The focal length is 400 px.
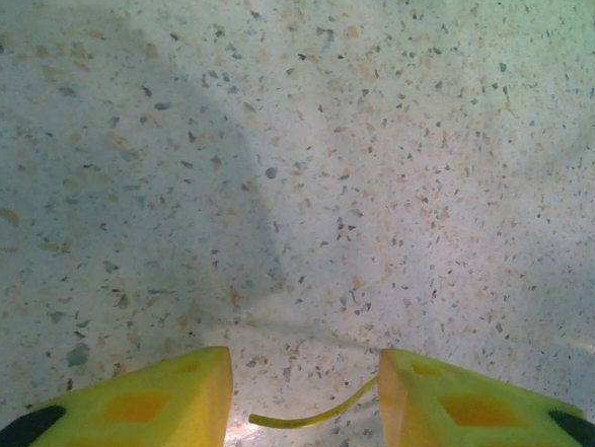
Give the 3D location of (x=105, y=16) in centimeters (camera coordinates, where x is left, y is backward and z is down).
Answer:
(4.2, -8.5, -4.5)

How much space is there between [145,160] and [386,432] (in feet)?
0.270

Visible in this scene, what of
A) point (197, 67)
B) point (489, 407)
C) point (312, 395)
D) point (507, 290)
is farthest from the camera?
point (507, 290)

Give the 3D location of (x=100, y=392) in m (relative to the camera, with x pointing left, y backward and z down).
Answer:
(0.034, -0.069, 0.030)

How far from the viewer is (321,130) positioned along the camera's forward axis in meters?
0.114

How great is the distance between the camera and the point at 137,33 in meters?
0.088

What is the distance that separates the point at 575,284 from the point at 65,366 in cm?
21.6

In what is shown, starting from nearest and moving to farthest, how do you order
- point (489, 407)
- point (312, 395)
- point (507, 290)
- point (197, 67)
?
point (489, 407) < point (197, 67) < point (312, 395) < point (507, 290)

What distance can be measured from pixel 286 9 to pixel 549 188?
0.142m

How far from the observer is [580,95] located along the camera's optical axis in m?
0.184

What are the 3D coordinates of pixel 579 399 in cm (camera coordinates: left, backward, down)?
(-14.7, -20.2, 9.2)

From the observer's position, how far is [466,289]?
151 mm

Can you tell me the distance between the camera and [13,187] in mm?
79

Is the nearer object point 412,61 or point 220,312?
point 220,312

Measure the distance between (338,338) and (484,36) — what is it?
0.402ft

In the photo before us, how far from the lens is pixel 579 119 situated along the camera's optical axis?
185 millimetres

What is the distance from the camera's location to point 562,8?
171 millimetres

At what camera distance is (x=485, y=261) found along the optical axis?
0.155 metres

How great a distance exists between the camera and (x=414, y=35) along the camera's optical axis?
0.424 ft

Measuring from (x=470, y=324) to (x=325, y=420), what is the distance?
0.232ft

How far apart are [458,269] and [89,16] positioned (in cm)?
13.7

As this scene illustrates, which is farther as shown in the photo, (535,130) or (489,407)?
(535,130)

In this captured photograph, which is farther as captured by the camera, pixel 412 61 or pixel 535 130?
pixel 535 130
